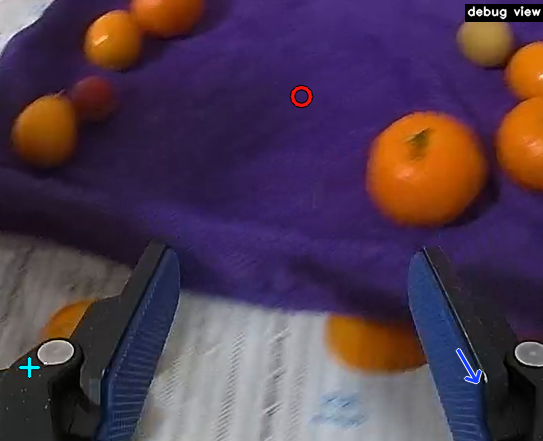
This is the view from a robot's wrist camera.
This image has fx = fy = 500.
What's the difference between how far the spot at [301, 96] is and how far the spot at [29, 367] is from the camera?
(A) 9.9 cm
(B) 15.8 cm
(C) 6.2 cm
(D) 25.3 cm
B
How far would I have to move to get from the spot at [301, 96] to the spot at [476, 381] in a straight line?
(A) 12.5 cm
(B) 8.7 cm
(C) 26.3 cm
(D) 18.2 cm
D
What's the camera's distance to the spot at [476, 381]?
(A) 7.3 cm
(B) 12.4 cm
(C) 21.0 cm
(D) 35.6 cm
A
